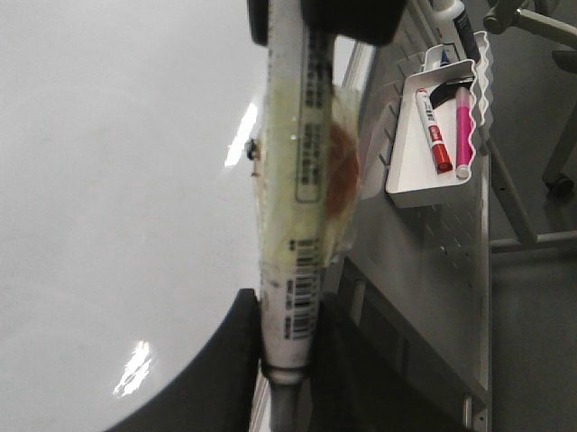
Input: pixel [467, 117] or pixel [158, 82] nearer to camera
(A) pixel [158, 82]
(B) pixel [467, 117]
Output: (A)
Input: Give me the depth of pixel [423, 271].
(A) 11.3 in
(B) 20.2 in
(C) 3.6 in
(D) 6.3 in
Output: (B)
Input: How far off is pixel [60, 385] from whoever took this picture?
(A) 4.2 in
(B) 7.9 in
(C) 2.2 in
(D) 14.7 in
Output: (B)
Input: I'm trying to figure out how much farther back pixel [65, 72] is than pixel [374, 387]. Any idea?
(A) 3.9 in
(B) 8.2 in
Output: (B)
